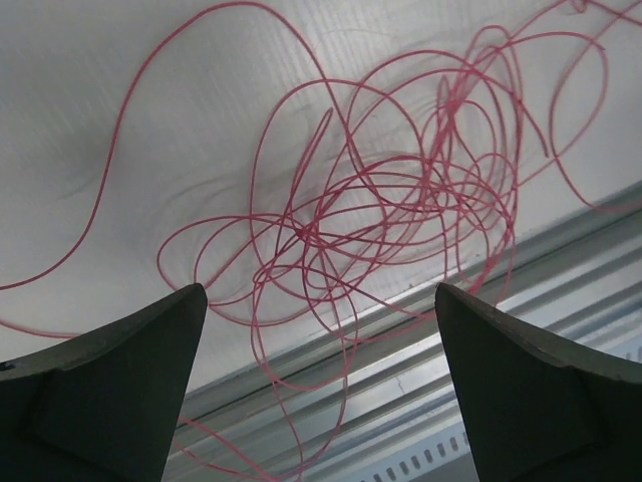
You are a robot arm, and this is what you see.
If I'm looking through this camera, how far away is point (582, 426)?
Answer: Close to 6.5 centimeters.
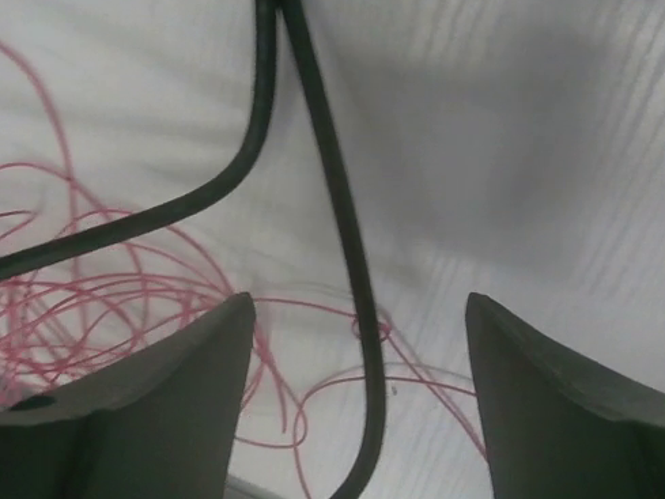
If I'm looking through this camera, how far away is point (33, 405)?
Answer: Close to 7.8 centimeters.
